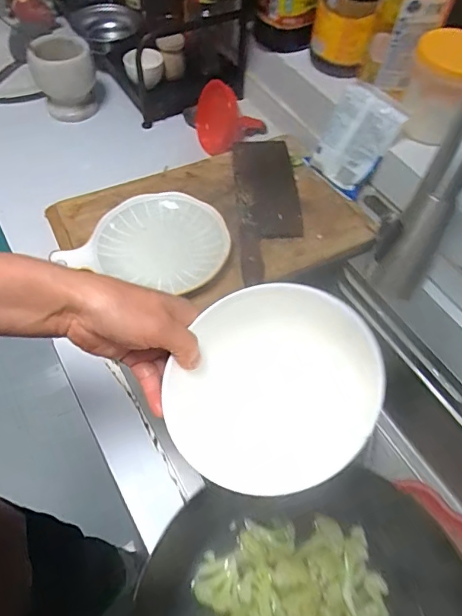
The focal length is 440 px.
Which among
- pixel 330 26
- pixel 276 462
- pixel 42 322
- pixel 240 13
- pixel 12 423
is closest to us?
pixel 276 462

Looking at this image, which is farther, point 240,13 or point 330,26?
point 240,13

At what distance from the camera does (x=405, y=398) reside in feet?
2.683

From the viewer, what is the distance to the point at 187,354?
31.7 centimetres

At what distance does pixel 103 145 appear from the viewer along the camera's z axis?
882 millimetres

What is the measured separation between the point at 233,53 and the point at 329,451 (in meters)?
0.833

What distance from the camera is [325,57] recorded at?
0.718 meters

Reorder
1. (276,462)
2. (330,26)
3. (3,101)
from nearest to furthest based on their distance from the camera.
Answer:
(276,462) → (330,26) → (3,101)

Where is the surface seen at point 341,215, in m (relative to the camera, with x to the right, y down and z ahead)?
(0.175, -0.147, 0.695)

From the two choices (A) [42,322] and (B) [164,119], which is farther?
(B) [164,119]

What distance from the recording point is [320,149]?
2.349 ft

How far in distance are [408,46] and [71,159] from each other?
0.647m

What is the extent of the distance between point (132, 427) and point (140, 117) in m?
0.602

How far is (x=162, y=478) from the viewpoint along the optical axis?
50.4cm

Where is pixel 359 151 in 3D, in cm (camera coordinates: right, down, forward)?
(19.8, -24.0, 67.5)

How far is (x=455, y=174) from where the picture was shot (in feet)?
1.088

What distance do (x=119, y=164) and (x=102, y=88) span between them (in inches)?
6.56

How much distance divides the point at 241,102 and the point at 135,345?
0.732 metres

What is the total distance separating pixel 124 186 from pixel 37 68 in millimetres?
278

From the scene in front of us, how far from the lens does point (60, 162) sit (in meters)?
0.902

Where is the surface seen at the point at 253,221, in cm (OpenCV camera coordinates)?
(3.3, -13.0, 65.9)

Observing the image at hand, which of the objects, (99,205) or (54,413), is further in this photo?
(54,413)

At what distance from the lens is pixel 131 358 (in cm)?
33.5
